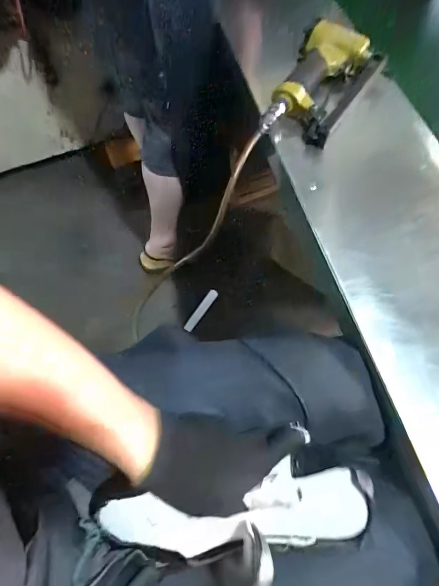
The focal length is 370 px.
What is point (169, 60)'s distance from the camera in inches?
25.21

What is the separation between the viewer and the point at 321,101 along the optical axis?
0.528 m

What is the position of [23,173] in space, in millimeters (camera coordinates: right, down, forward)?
(-632, -386, 1200)

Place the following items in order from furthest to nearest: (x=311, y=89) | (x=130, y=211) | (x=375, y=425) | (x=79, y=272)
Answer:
(x=79, y=272)
(x=130, y=211)
(x=311, y=89)
(x=375, y=425)

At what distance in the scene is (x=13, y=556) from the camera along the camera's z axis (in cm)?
27.9

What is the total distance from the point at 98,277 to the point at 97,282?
0.023m

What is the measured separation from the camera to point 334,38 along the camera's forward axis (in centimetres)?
54.9

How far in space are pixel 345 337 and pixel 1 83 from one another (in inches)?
47.81

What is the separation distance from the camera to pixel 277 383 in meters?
0.393

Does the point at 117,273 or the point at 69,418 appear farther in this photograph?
the point at 117,273

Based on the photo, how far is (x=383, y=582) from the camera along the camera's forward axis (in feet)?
1.070

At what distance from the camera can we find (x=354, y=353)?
0.394 meters

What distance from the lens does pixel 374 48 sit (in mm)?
550

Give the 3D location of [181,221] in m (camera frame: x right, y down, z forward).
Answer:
(-0.110, -0.207, 1.085)

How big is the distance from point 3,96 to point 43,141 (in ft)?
0.594

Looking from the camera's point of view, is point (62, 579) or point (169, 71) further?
point (169, 71)

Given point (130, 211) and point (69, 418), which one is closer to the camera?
point (69, 418)

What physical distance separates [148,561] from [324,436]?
201 mm

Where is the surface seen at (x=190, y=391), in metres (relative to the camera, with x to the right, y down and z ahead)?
(-0.031, 0.103, 0.390)

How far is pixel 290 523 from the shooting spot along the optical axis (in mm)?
323

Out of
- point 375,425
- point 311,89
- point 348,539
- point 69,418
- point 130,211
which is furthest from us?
point 130,211

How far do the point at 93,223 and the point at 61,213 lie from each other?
0.332 ft

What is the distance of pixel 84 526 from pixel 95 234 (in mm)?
913
